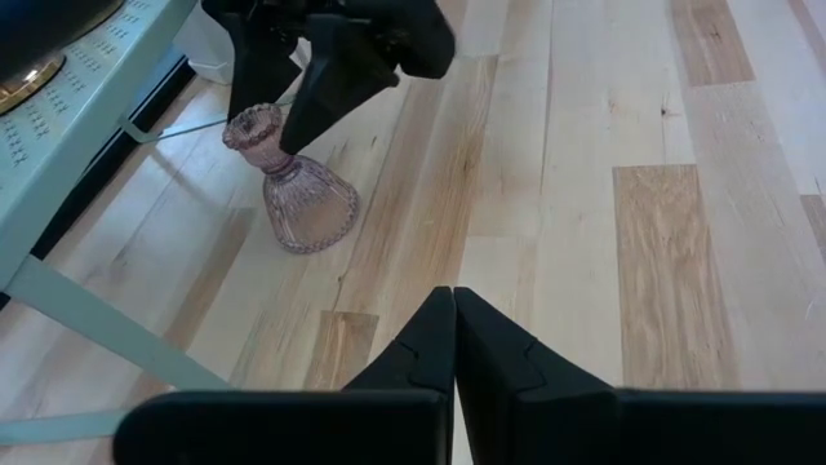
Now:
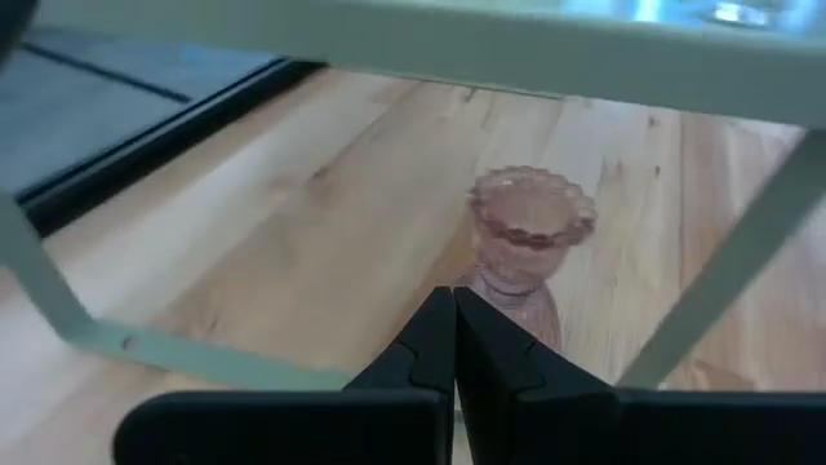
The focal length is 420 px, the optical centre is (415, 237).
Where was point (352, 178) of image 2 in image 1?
[141, 250]
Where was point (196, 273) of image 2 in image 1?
[33, 370]
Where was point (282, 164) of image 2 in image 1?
[95, 257]
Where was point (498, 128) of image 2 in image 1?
hidden
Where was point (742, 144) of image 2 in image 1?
[457, 81]
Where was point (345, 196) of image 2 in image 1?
[134, 269]
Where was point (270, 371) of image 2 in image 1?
[70, 424]
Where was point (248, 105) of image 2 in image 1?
[78, 210]
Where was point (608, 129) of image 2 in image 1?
hidden
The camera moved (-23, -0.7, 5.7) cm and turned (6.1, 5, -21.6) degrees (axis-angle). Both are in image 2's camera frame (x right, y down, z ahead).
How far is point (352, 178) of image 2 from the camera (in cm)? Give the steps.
Same point in image 1: (141, 250)
Lens distortion: small
Without the rotation = (141, 250) rotated by (-6.1, -5, 21.6) degrees = (95, 181)
Shift in x = 95 - 352 = -257 px
Pixels from centre = 95 - 415 = -320 px
Depth = (focal length × move right - pixels from centre × move ahead) / shift = (420 × (-23) - (-320) × 5.7) / (-257) = (-9660 - (-1824)) / (-257) = -7836 / (-257) = 30.5 cm
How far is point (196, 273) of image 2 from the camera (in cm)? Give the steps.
Same point in image 1: (33, 370)
Lens distortion: small
Without the rotation = (33, 370) rotated by (-6.1, -5, 21.6) degrees = (-84, 257)
Shift in x = -84 - 196 = -280 px
Pixels from centre = -84 - 415 = -499 px
Depth = (focal length × move right - pixels from centre × move ahead) / shift = (420 × (-23) - (-499) × 5.7) / (-280) = (-9660 - (-2844.3)) / (-280) = -6815.7 / (-280) = 24.3 cm
